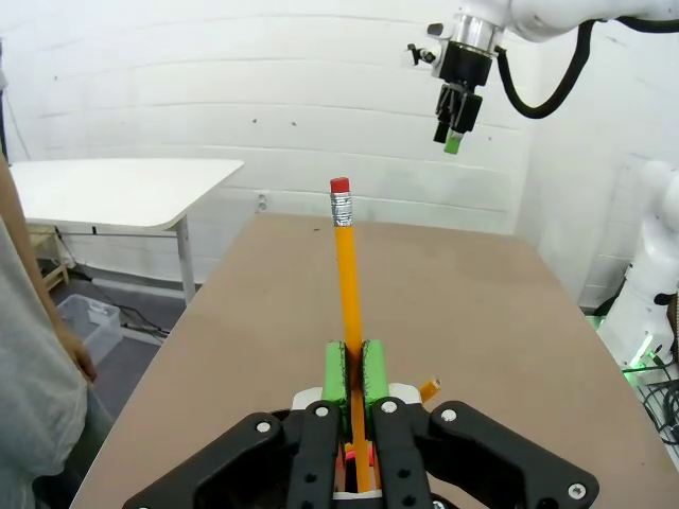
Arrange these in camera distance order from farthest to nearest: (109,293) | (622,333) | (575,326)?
(109,293) → (622,333) → (575,326)

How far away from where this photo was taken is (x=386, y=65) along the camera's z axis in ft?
4.746

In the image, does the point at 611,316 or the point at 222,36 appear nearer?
the point at 611,316

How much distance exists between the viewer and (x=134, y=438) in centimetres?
29.4

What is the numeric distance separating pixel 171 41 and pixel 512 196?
1720 millimetres

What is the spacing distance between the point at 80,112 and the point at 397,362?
2028 millimetres

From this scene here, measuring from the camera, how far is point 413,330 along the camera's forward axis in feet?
1.563

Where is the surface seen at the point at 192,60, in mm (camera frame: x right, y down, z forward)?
(-651, -884, 1471)

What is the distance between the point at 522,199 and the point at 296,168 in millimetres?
1055

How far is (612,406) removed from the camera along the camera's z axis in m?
0.351

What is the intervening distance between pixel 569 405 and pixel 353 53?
1.492 meters

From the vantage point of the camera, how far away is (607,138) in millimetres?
1455

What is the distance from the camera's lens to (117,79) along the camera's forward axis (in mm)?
1505

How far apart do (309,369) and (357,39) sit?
1.438 m

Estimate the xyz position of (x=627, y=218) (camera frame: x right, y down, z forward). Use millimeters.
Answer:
(1534, -215, 1632)

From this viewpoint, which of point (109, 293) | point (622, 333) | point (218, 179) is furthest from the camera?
point (109, 293)

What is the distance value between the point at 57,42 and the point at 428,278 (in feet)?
7.030

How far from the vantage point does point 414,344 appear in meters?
0.452

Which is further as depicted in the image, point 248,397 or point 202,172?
point 202,172

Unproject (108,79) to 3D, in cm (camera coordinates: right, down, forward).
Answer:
(-112.8, -88.4, 150.3)

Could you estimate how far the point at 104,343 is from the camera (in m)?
1.579

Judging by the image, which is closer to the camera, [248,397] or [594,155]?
[248,397]

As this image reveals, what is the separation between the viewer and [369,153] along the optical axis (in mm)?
1632
